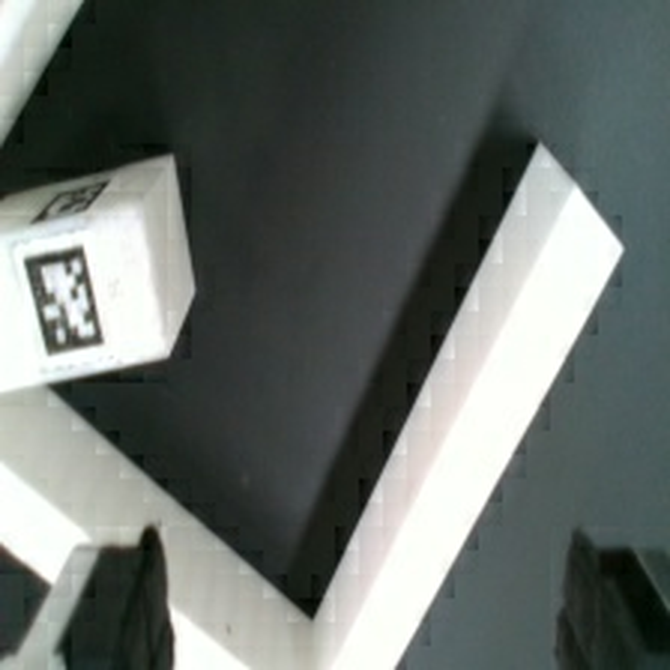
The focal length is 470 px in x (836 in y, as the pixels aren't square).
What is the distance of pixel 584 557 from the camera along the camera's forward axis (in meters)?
0.079

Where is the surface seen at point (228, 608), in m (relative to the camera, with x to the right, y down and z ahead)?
(-0.046, 0.065, 0.195)

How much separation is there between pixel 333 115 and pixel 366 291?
3.9 cm

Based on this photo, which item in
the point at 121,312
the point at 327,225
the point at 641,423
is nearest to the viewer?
the point at 121,312

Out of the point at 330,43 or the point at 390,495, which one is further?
the point at 390,495

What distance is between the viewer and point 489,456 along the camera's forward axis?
163mm

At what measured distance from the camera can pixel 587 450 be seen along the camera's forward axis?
196 millimetres

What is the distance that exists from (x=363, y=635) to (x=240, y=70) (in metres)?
0.127

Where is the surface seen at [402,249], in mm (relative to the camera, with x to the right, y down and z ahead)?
(23, -17, 175)

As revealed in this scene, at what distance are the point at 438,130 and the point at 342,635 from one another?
115 mm

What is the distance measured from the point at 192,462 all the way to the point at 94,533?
0.039 meters

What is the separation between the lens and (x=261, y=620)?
20.1cm

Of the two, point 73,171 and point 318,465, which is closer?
point 73,171

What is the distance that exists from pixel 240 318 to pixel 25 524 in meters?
0.087

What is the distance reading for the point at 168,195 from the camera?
0.161 metres

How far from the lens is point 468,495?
0.551 ft

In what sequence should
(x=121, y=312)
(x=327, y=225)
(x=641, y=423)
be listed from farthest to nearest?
(x=641, y=423), (x=327, y=225), (x=121, y=312)

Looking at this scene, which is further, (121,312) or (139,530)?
(139,530)

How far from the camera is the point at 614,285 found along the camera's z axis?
17.9 cm

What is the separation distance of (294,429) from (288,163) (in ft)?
0.205

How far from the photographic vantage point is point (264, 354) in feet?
0.611

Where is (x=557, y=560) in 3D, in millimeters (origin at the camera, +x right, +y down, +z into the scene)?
(97, 58, 211)

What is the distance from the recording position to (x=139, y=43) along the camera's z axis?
0.519ft
